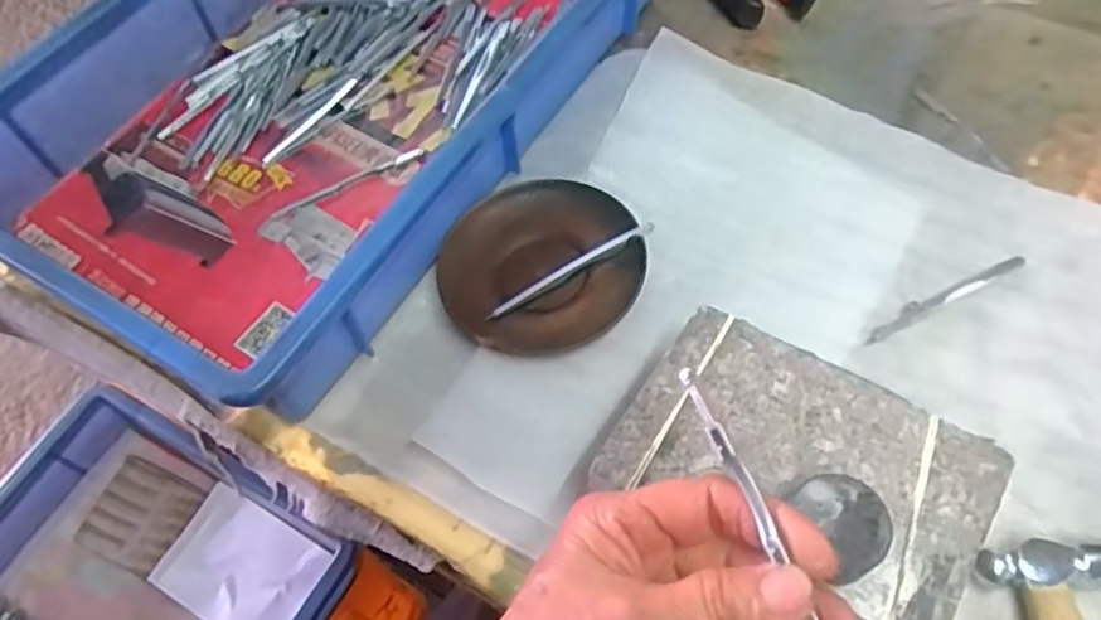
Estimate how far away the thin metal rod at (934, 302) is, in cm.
43.3
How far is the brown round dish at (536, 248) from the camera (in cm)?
44.4
